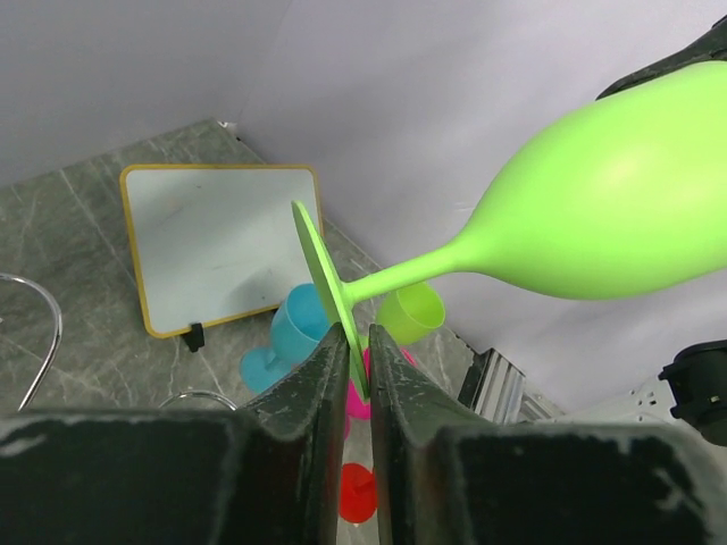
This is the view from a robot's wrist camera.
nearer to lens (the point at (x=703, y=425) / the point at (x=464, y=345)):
point at (x=703, y=425)
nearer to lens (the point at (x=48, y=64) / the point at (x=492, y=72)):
point at (x=48, y=64)
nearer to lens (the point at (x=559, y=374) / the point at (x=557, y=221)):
point at (x=557, y=221)
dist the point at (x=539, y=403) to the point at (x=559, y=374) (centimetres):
7.6
